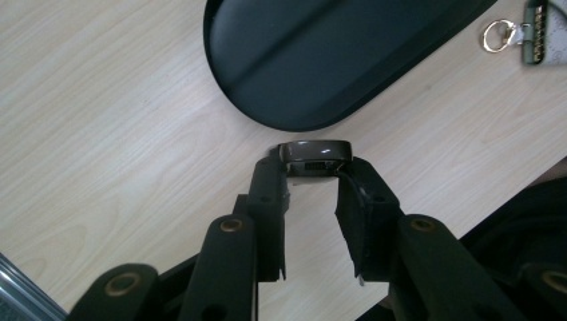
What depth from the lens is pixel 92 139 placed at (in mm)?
254

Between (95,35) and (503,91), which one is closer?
(95,35)

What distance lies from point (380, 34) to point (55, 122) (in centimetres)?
29.8

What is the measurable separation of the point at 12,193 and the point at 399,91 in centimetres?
36.1

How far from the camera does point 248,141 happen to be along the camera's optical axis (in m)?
0.27

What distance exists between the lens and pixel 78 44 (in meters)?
0.24

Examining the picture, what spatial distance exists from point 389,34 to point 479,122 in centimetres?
12.7

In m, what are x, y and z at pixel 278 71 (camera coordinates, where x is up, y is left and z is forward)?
(0.080, 0.004, 0.260)

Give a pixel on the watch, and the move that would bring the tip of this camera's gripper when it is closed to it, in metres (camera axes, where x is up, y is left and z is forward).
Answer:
(314, 153), offset (0.010, 0.000, -0.026)

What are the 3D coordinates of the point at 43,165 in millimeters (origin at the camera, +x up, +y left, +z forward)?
(-4, 211, 253)

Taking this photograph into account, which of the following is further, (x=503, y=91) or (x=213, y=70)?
(x=503, y=91)

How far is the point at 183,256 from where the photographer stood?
27.8cm

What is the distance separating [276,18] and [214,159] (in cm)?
13.7

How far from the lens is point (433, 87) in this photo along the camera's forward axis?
27.7 cm

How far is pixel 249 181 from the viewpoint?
273 mm

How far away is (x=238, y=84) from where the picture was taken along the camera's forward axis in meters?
0.26

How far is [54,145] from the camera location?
25.2 centimetres
